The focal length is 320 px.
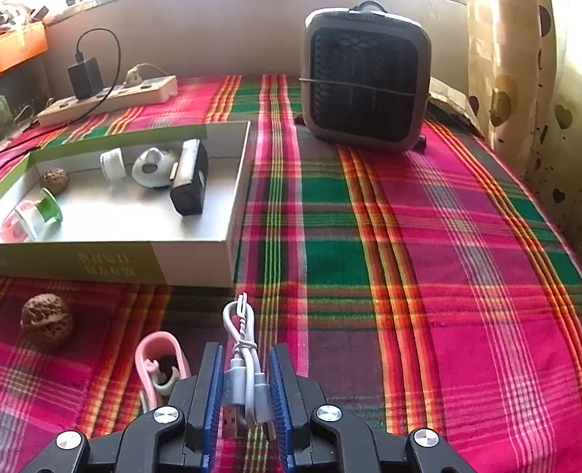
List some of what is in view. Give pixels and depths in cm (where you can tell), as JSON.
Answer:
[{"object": "grey fan heater", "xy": [367, 80], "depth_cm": 25.1}, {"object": "bundled white USB cable", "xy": [241, 322]}]

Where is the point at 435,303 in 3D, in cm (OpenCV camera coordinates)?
(8.4, 3.6, 16.8)

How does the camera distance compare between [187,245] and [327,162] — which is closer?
[187,245]

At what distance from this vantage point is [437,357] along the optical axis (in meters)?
0.143

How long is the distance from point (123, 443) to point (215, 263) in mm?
106

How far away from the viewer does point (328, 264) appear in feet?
0.615

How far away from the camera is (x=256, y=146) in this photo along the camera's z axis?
0.975 feet

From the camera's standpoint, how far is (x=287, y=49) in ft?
1.680

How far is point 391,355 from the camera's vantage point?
145mm

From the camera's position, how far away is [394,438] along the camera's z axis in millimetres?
70

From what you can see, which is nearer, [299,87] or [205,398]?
[205,398]

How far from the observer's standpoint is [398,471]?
61mm

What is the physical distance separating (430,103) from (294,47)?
0.833ft

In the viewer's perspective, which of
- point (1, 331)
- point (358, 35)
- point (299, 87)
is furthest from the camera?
point (299, 87)

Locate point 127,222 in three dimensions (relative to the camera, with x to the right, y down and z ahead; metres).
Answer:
(-0.117, -0.013, 0.210)

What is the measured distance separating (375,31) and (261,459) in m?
0.298

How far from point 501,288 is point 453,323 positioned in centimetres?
5.6

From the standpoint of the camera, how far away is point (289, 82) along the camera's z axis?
485mm
